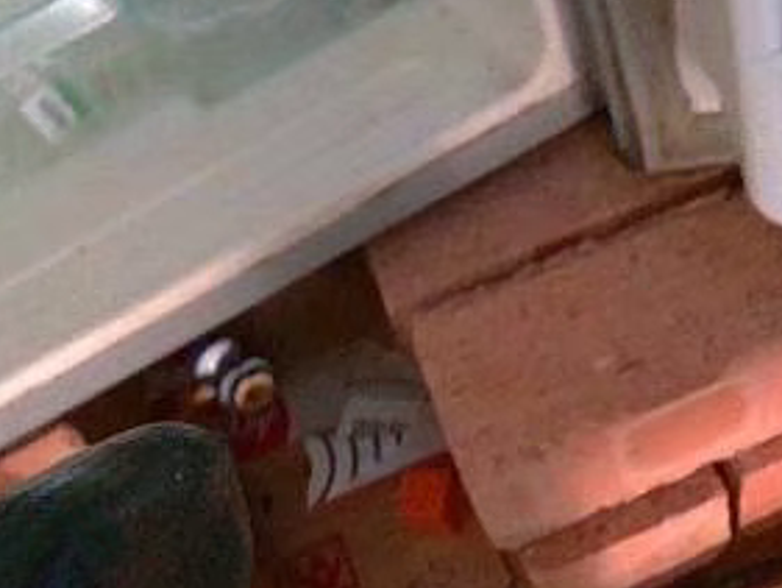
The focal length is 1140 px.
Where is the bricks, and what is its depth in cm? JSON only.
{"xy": [658, 358], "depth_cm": 41.3}
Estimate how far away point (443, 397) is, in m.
0.422
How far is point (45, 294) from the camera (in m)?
0.431
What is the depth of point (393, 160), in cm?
43.0
